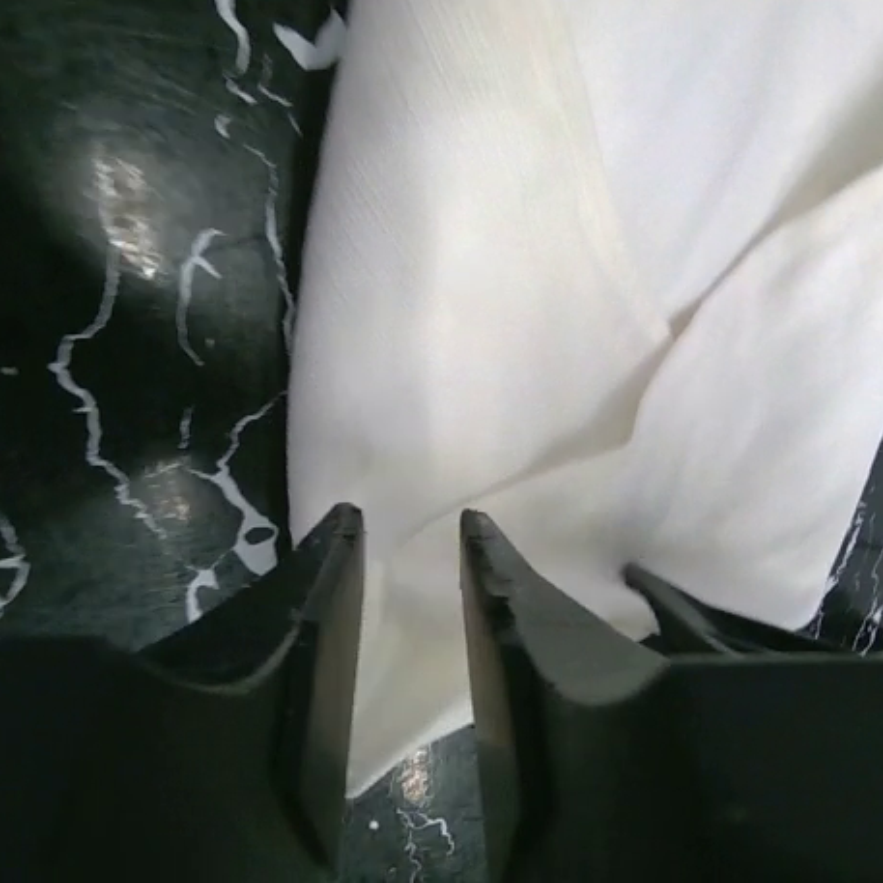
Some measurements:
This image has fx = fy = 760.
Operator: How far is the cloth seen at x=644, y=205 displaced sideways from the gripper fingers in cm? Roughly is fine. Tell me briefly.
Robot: Something like 6 cm to the right.
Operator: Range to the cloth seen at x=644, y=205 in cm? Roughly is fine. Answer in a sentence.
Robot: The cloth seen at x=644, y=205 sits about 19 cm away.
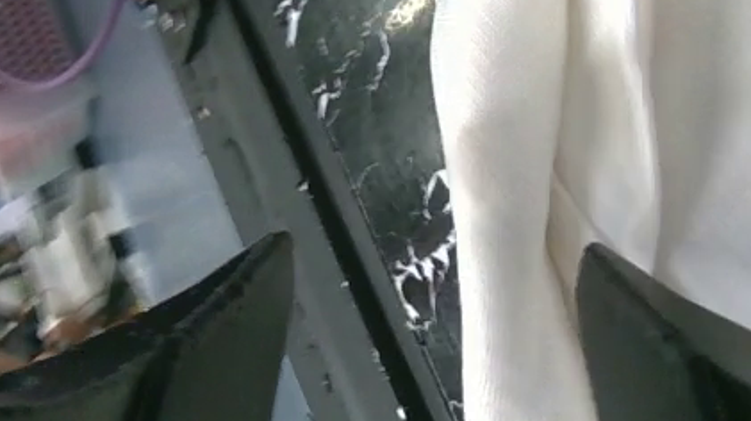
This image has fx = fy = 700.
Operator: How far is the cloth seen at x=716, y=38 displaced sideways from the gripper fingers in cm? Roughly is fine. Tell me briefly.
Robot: Something like 6 cm to the right.
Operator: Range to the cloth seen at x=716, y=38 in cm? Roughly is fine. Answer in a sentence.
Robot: The cloth seen at x=716, y=38 sits about 14 cm away.
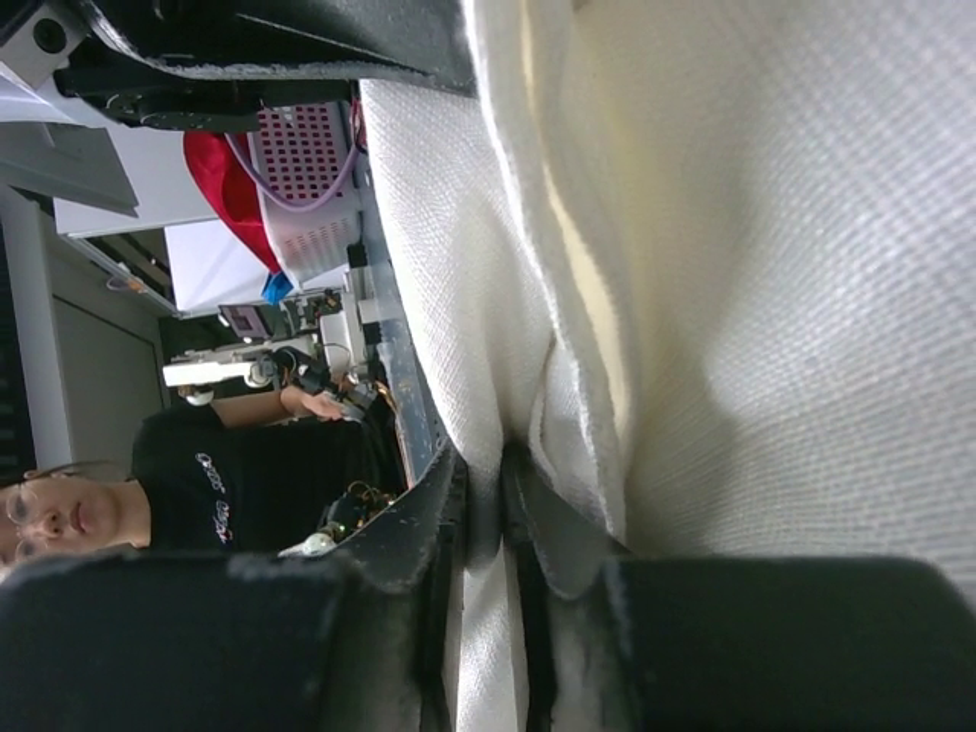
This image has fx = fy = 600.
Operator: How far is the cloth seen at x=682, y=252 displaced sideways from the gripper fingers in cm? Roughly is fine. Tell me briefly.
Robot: Something like 3 cm to the right.
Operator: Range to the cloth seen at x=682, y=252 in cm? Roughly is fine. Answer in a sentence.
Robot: The cloth seen at x=682, y=252 sits about 8 cm away.
